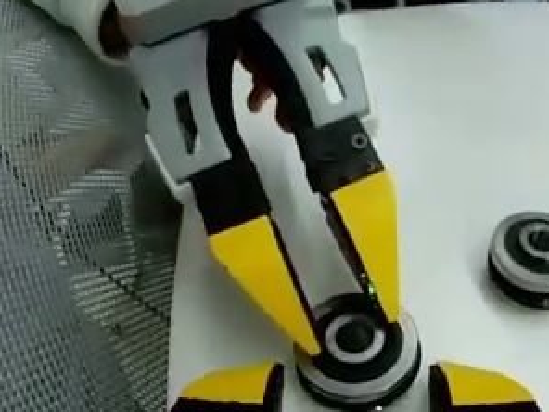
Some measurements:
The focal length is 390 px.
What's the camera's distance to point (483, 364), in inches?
4.7 inches
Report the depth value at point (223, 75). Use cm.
15.4 centimeters
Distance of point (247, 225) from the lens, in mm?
120 millimeters
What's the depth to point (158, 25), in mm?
127 millimeters
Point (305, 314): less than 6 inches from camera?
yes
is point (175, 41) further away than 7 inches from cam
no
